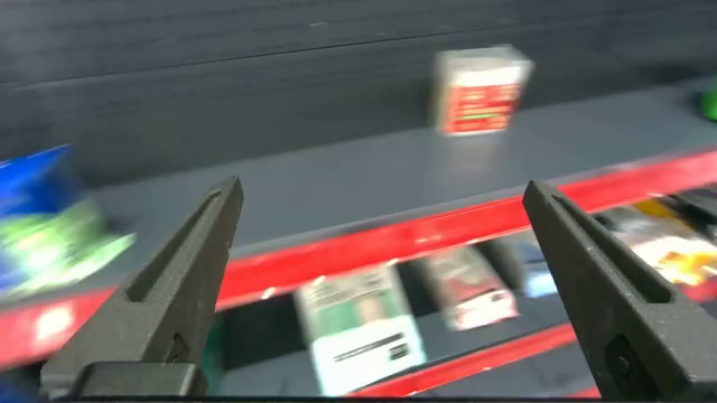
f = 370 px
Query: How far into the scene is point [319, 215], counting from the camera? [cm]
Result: ~36.4 cm
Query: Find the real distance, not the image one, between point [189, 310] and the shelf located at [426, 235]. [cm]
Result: ~29.3 cm
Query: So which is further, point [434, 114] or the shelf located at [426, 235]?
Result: Point [434, 114]
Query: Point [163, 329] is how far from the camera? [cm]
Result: ~7.6 cm
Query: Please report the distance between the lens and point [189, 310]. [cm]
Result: ~9.0 cm
